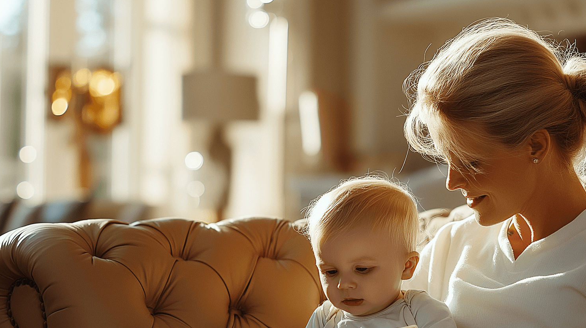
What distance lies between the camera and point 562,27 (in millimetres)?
6302

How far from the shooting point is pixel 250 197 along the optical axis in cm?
725

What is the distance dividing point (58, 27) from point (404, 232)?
6194 millimetres

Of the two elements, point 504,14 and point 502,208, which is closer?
point 502,208

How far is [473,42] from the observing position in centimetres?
151

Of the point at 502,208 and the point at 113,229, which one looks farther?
the point at 113,229

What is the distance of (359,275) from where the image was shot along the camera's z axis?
61.4 inches

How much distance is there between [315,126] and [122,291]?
505 cm

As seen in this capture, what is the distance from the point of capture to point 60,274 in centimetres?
166

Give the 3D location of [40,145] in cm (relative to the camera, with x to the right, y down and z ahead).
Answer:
(-191, -14, 731)

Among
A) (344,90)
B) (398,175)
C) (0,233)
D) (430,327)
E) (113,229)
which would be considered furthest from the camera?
(344,90)

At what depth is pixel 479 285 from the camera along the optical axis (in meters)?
1.56

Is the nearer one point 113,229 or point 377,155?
point 113,229

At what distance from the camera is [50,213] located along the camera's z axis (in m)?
5.08

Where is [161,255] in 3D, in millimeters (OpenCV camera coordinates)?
(-252, 176, 1821)

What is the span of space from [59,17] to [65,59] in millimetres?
327

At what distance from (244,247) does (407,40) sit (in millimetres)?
5412

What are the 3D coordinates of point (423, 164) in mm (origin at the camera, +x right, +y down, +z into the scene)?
(959, 5, 6815)

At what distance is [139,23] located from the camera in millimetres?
7636

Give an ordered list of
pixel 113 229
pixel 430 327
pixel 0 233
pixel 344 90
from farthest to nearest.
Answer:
1. pixel 344 90
2. pixel 0 233
3. pixel 113 229
4. pixel 430 327

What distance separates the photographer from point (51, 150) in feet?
23.9

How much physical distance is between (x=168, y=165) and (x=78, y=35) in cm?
122

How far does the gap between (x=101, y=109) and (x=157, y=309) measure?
16.0 feet
